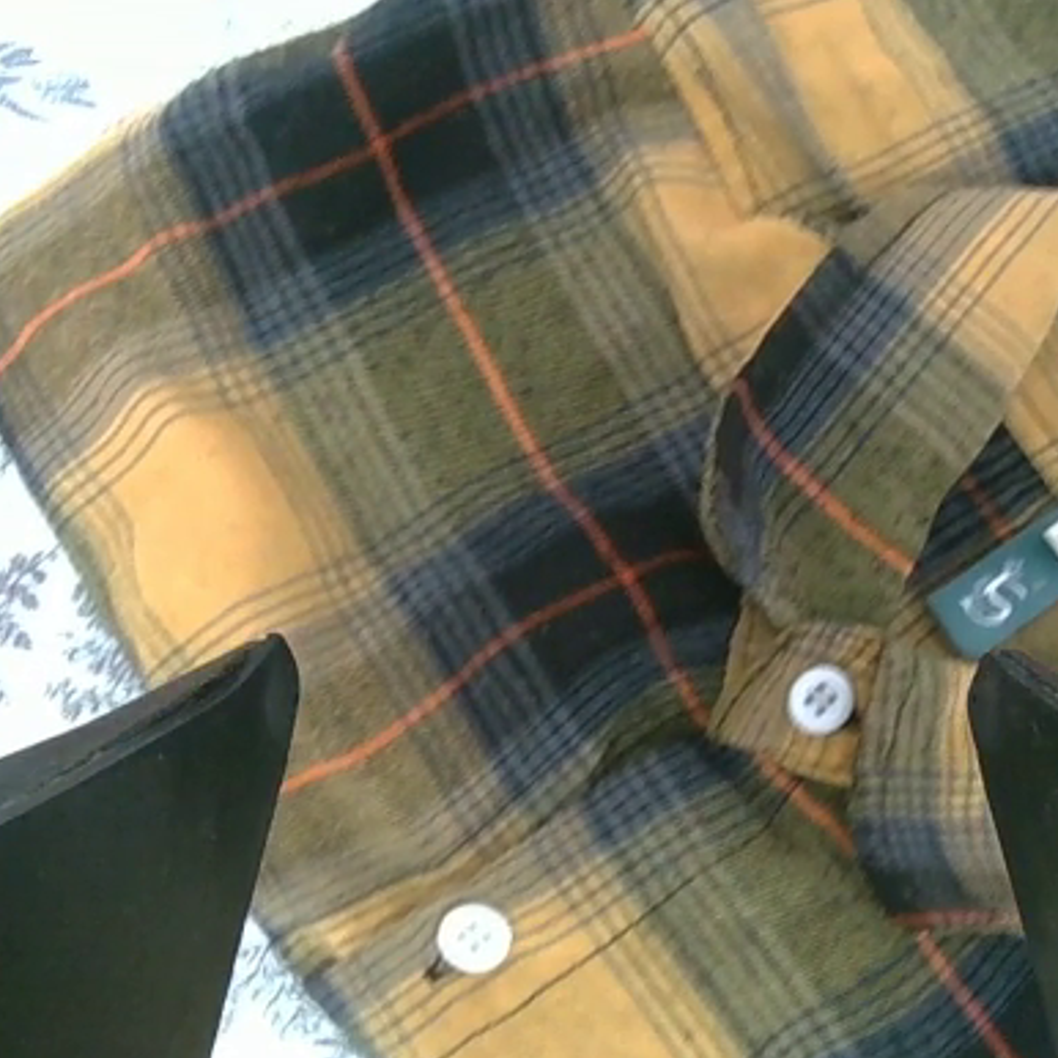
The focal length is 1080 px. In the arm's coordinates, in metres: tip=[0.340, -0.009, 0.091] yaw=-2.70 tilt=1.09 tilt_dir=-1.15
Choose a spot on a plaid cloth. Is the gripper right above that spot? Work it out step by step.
Plaid cloth: pixel (587, 431)
Going straight down, the gripper lands at: (624, 698)
Gap right in the picture ≈ -0.007 m
Gap up in the picture ≈ 0.051 m
Picture right, in the arm's axes = (cos(yaw), sin(yaw)) = (cos(-2.70), sin(-2.70)) = (-0.904, -0.427)
Picture up, in the arm's axes = (-sin(yaw), cos(yaw)) = (0.427, -0.904)
Move = gap right × picture right + gap up × picture up = -0.007 × (-0.904, -0.427) + 0.051 × (0.427, -0.904) = (0.028, -0.043) m
New position = tip + move = (0.340, -0.009) + (0.028, -0.043) = (0.368, -0.052) m
Distance to move = √(0.028² + (-0.043)²) = 0.051 m
Lined up (within 0.02 m)? 0.051 ≥ 0.02, so no
